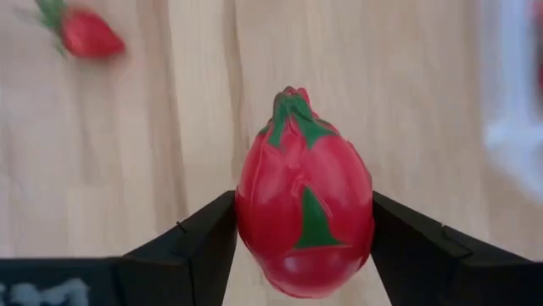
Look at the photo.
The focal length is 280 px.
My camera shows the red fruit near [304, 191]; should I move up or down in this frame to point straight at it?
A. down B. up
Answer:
B.
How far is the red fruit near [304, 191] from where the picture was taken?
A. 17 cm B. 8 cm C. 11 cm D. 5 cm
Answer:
B.
